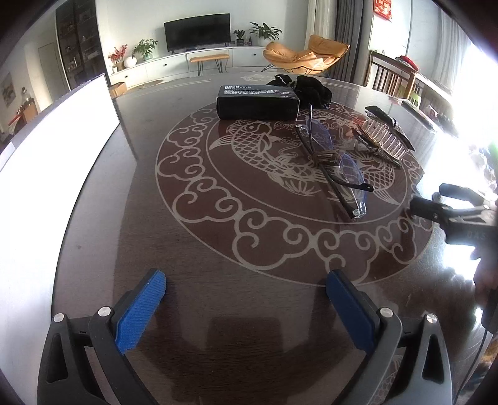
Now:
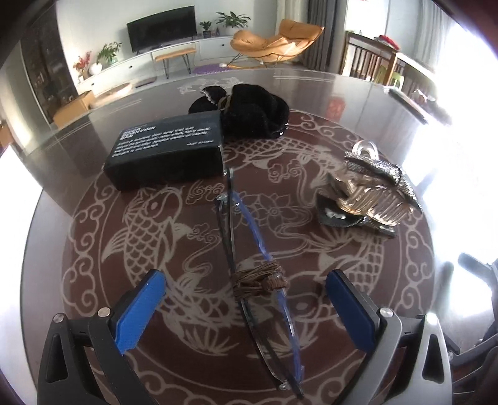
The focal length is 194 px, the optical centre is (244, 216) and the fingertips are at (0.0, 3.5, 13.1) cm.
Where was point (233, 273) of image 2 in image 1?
[313, 154]
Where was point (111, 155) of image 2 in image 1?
[222, 93]
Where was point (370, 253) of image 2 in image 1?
[385, 169]
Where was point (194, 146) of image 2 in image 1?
[284, 97]
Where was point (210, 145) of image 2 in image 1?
[294, 98]
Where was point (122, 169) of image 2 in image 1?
[230, 102]
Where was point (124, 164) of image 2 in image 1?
[235, 98]
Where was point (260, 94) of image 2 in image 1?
[315, 83]
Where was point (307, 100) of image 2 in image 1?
[337, 98]
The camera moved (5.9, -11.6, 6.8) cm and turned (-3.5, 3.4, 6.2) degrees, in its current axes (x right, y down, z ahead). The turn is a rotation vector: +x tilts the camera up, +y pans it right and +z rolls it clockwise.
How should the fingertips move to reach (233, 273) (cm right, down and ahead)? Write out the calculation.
Same point in image 1: (313, 154)
Lens distortion: too large to triangulate
Depth: about 11.7 cm
Right of the camera: about -0.7 cm
Down from the camera: about 3.6 cm
Offset = (right, down, depth) - fingertips = (-0.7, 3.6, 11.7) - (0.0, 3.5, 13.1) = (-0.7, 0.1, -1.4) cm
If I closed now, would that point be between the fingertips? yes
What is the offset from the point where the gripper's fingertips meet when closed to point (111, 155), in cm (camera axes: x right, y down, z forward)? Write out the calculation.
Same point in image 1: (222, 93)
Lens distortion: too large to triangulate
Depth: about 13.7 cm
Right of the camera: about -11.8 cm
Down from the camera: about -5.4 cm
Offset = (right, down, depth) - fingertips = (-11.8, -5.4, 13.7) - (0.0, 3.5, 13.1) = (-11.8, -8.9, 0.6) cm
If I closed now, would that point be between the fingertips? no
